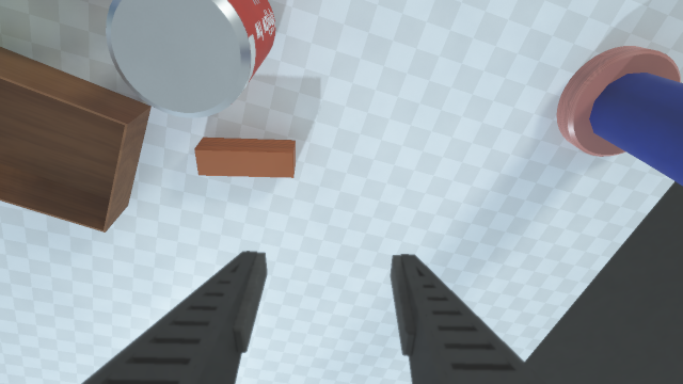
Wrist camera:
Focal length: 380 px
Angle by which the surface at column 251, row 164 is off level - 0°
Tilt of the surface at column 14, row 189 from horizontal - 90°
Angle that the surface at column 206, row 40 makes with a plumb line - 90°
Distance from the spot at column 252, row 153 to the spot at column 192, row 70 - 12.7cm
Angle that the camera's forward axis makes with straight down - 30°
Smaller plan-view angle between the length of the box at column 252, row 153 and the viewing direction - 82°
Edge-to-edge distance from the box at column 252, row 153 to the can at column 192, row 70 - 5.8cm
